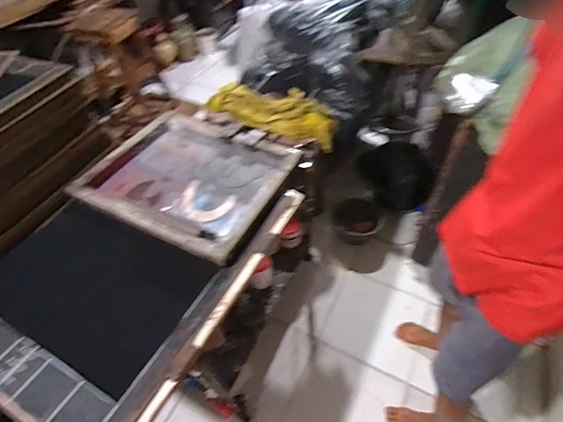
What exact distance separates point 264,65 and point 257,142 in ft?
2.402

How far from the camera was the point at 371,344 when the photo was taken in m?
1.445

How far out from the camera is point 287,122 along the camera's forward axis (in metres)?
1.228

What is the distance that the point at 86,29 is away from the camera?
2.046 metres

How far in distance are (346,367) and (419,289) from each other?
0.517m

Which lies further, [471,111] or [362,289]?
[362,289]

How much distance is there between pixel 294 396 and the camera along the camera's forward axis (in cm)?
135.6

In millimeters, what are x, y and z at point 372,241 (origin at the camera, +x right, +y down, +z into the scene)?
(473, 159, 1727)

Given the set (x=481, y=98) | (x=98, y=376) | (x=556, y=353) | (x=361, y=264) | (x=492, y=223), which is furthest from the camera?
(x=361, y=264)

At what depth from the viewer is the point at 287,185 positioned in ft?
3.517

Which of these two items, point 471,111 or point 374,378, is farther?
point 374,378

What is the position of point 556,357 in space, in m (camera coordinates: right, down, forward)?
(1.074, 0.570, 1.283)

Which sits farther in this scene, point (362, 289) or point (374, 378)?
point (362, 289)

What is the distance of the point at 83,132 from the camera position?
1236 millimetres

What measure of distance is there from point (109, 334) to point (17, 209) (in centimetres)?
58.4

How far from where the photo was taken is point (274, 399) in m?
1.342

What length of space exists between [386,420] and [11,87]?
1.782 meters

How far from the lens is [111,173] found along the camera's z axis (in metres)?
1.111

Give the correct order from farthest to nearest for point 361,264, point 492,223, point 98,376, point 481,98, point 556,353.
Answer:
point 361,264
point 556,353
point 481,98
point 98,376
point 492,223

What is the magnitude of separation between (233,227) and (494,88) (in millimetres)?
949

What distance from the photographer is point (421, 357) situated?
1376 mm

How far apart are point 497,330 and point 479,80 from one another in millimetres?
798

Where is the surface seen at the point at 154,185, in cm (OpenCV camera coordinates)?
(-40.9, -8.2, 109.2)
